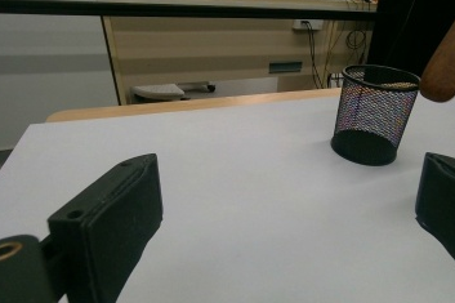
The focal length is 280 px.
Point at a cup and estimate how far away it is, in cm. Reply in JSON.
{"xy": [379, 89], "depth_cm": 28.6}
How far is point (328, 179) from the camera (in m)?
0.304
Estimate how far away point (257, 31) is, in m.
1.451
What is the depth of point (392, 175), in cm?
31.7
